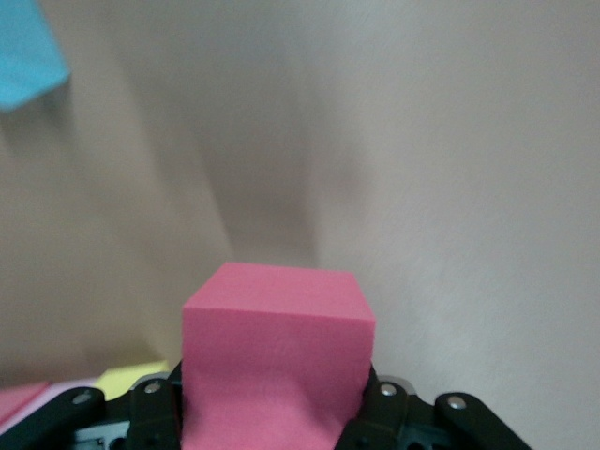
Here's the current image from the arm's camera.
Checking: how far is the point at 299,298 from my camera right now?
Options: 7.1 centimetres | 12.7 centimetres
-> 12.7 centimetres
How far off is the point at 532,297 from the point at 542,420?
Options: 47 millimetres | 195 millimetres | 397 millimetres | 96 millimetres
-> 96 millimetres
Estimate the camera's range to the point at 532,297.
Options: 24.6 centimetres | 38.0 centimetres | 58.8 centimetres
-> 24.6 centimetres
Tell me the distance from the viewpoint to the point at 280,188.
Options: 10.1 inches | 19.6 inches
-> 10.1 inches
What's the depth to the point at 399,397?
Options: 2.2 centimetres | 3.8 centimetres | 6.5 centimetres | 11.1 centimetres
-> 11.1 centimetres
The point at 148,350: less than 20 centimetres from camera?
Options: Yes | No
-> No
